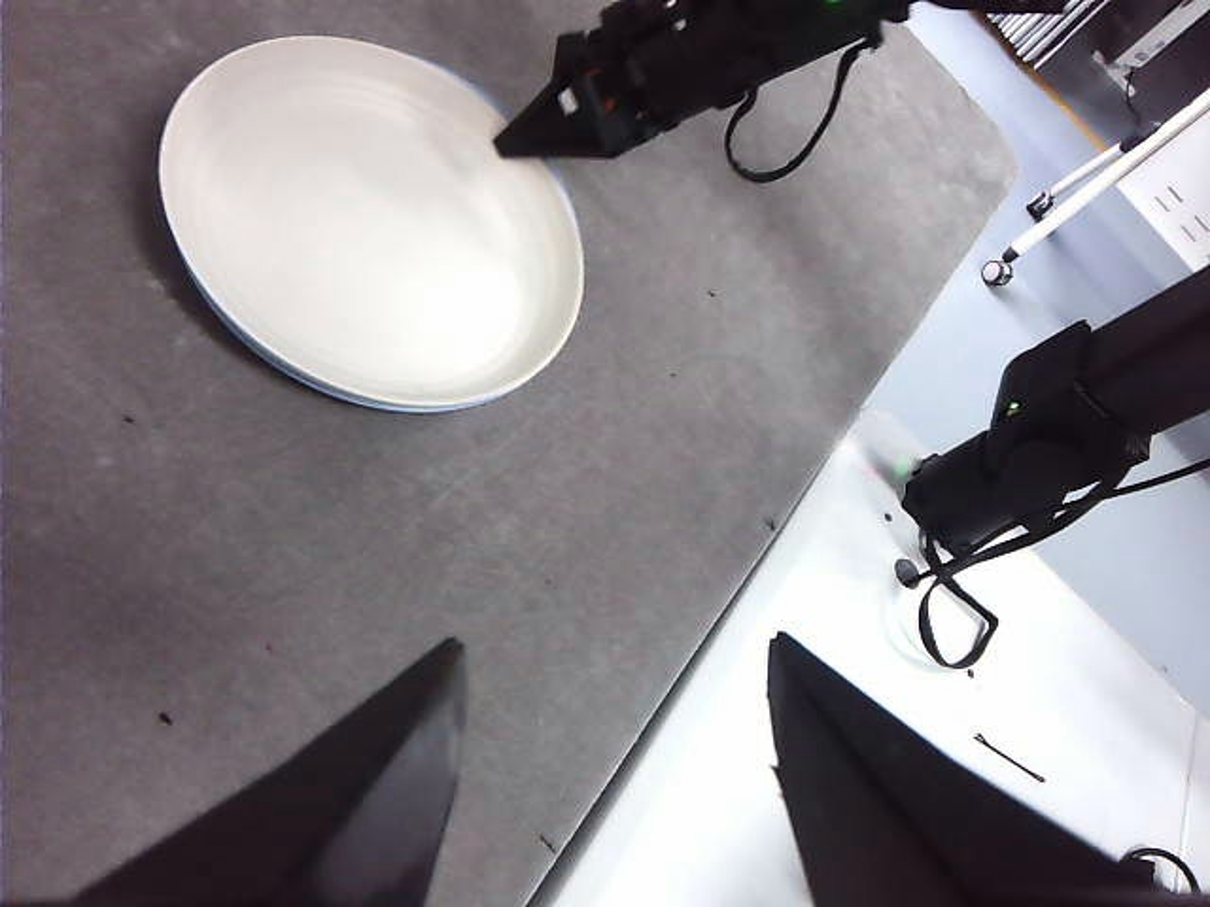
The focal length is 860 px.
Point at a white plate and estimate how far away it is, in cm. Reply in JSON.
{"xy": [392, 263], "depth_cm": 44.6}
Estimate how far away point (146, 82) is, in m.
0.425
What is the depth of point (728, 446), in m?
0.515
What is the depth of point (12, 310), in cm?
34.8
